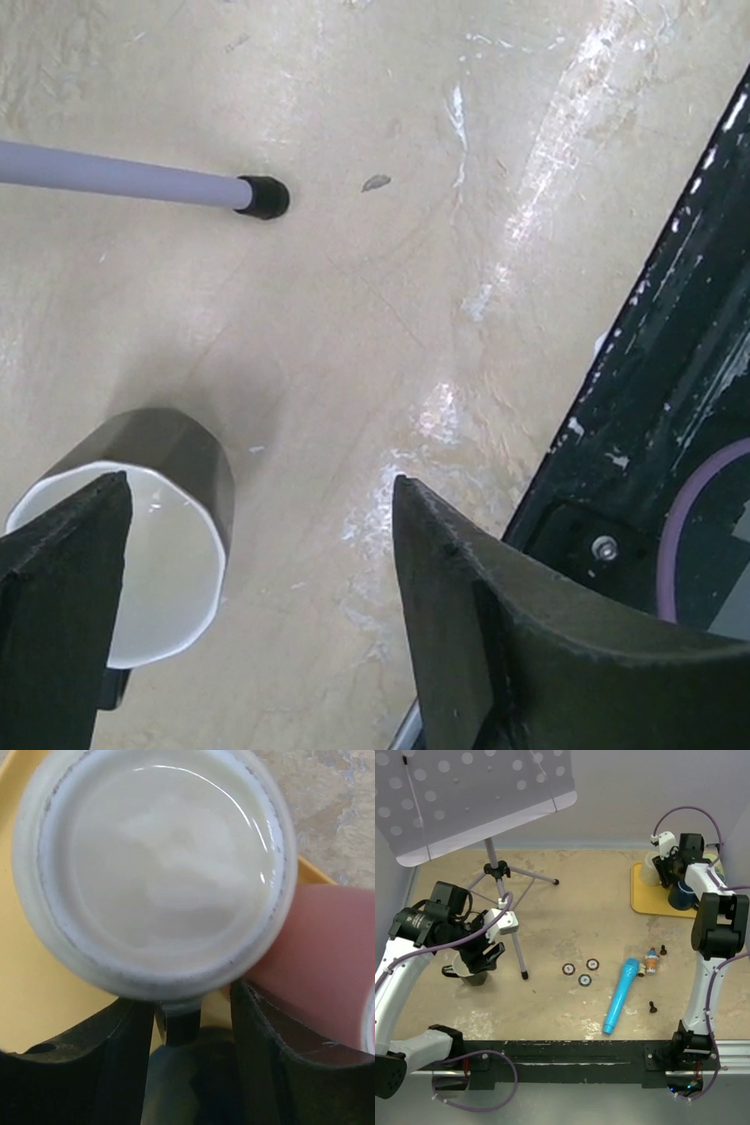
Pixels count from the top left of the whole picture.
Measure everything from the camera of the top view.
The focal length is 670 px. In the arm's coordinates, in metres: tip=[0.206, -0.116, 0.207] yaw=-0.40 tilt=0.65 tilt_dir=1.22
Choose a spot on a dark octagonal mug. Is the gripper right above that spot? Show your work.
Dark octagonal mug: pixel (170, 469)
Going straight down, the gripper lands at: (289, 356)
Offset right in the image: about -0.039 m
Offset up in the image: about -0.028 m
Image right, in the arm's axes = (cos(yaw), sin(yaw)) = (cos(-0.40), sin(-0.40)) = (0.921, -0.389)
Image up, in the arm's axes = (-sin(yaw), cos(yaw)) = (0.389, 0.921)
Move = offset right * image right + offset up * image up = -0.039 * (0.921, -0.389) + (-0.028) * (0.389, 0.921) = (-0.047, -0.011) m
Goal = tip + move = (0.206, -0.116) + (-0.047, -0.011) = (0.159, -0.127) m
Length of the move = sqrt((-0.047)^2 + (-0.011)^2) = 0.048 m
Lined up (within 0.02 m)? 0.048 >= 0.02, so no
